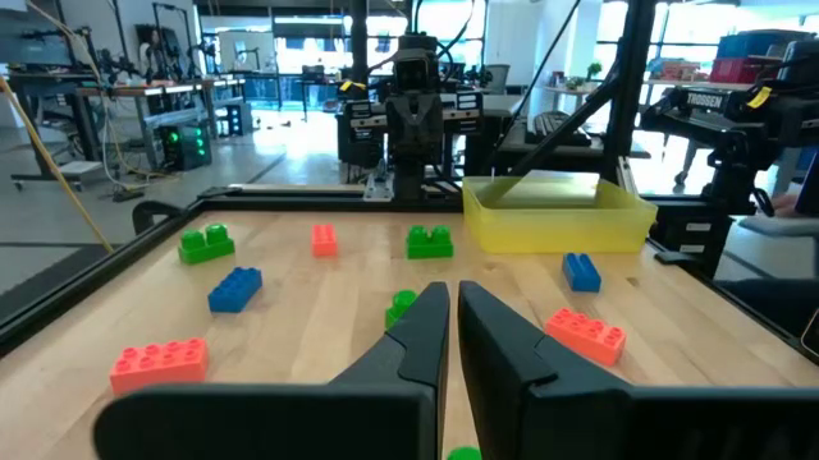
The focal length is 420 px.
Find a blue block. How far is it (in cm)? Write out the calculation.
Pixel: (237, 288)
Edges: (215, 312), (257, 270)
Apparent span = √((257 - 215)² + (312 - 270)²) = 59 px
True span ≈ 6.4 cm
Depth = focal length × true span / apparent span = 420 × 6.4 / 59 = 45.6 cm
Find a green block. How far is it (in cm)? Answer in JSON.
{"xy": [200, 249], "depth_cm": 53.4}
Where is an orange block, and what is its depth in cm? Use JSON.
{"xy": [593, 339], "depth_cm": 36.8}
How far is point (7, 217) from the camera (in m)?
2.97
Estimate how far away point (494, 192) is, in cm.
72.0
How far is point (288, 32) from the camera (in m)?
4.37
